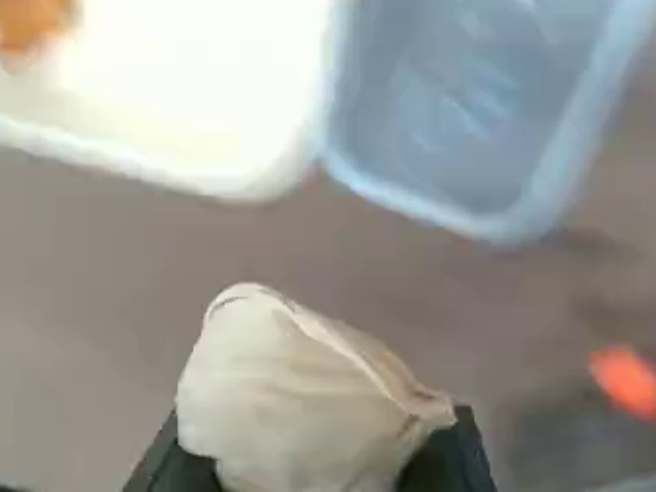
What's the camera depth reading for the surface at (x=88, y=246)? No need to be exact.
Answer: The camera is 40 centimeters from the surface at (x=88, y=246).
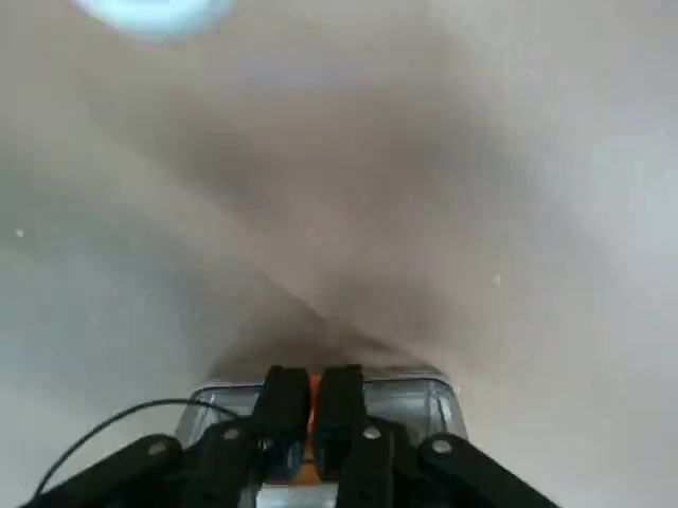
What's the camera depth reading for the surface at (x=596, y=128)? No need to be exact.
Answer: The camera is 13 centimeters from the surface at (x=596, y=128).
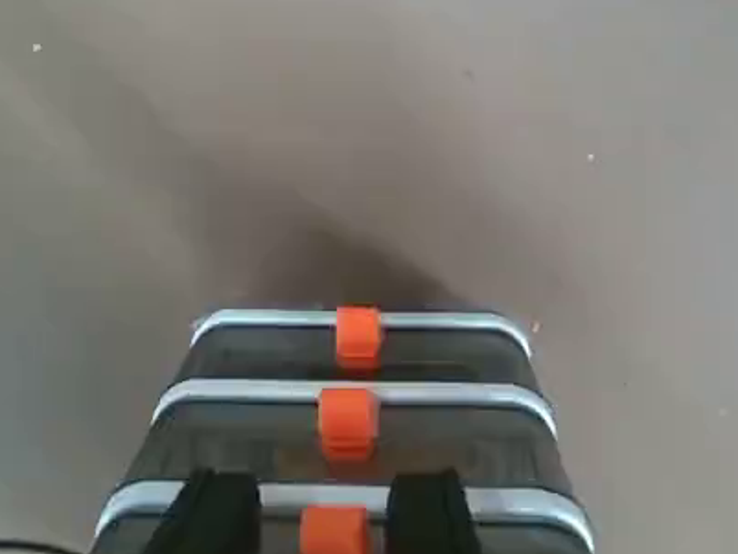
What's the camera depth reading for the surface at (x=703, y=427)? No need to be exact.
Answer: The camera is 29 centimeters from the surface at (x=703, y=427).
